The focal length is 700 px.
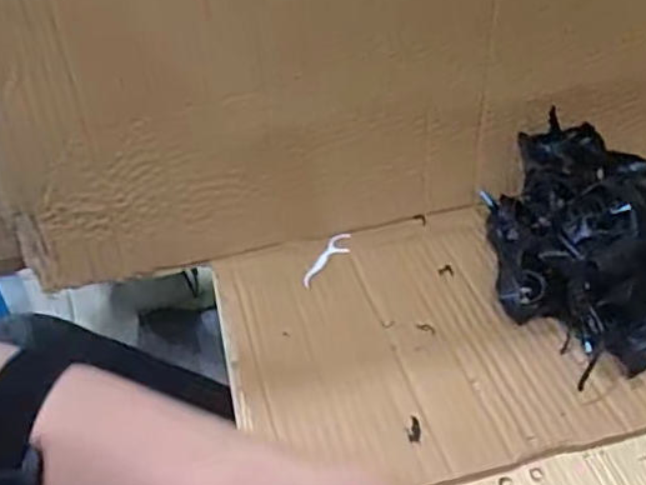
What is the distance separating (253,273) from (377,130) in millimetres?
141

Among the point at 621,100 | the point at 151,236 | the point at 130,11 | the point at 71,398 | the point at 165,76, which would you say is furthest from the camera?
the point at 621,100

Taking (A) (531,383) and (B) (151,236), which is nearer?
(A) (531,383)

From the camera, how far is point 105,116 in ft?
1.479

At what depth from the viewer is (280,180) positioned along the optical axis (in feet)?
1.693

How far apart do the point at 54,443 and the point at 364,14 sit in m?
0.323

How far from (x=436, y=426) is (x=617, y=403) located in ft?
0.377

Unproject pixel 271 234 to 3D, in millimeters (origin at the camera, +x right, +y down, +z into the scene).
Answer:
(-39, -6, 534)

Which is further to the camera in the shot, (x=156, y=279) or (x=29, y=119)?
(x=156, y=279)

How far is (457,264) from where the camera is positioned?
20.45 inches

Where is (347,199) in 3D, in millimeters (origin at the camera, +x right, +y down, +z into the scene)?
(19, -33, 541)

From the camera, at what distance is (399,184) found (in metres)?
0.549

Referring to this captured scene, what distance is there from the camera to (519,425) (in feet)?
1.352

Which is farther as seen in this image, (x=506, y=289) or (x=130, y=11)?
(x=506, y=289)

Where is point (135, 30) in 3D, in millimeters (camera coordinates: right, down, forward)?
(-110, -124, 415)

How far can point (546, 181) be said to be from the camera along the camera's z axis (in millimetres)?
561

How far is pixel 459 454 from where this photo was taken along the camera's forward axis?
39.8 cm

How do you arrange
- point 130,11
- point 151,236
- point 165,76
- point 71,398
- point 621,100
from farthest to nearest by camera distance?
point 621,100 → point 151,236 → point 165,76 → point 130,11 → point 71,398

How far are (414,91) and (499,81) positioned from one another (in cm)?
6.8

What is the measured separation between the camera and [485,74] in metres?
0.520

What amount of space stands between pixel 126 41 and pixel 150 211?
0.127 m

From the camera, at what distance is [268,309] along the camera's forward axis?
1.598 ft

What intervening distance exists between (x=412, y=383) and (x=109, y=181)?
243 mm
